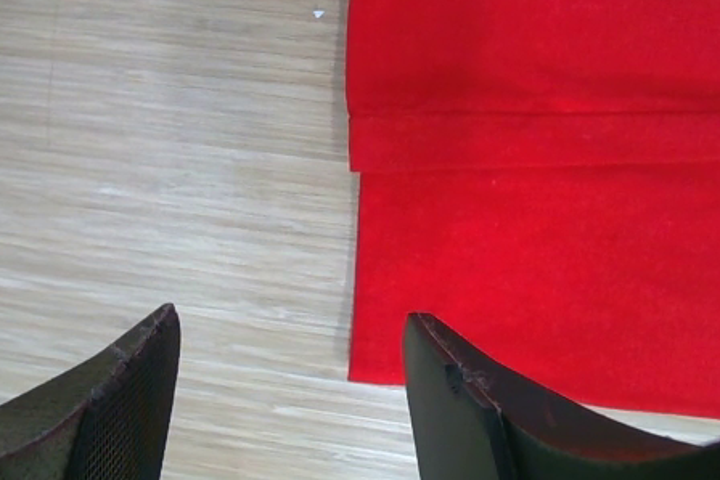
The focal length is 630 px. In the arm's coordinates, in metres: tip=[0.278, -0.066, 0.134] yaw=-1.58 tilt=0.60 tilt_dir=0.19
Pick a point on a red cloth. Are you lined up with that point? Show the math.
Red cloth: pixel (568, 13)
Spot straight below the gripper: (337, 207)
Offset right in the picture ≈ 0.084 m
Offset up in the picture ≈ 0.078 m
Picture right, in the arm's axes = (cos(yaw), sin(yaw)) = (cos(-1.58), sin(-1.58)) = (-0.009, -1.000)
Picture up, in the arm's axes = (-sin(yaw), cos(yaw)) = (1.000, -0.009)
Move = offset right × picture right + offset up × picture up = 0.084 × (-0.009, -1.000) + 0.078 × (1.000, -0.009) = (0.077, -0.085) m
New position = tip + move = (0.278, -0.066) + (0.077, -0.085) = (0.355, -0.151) m
Distance to move = √(0.077² + (-0.085)²) = 0.115 m
Lined up (within 0.02 m)? 0.115 ≥ 0.02, so no
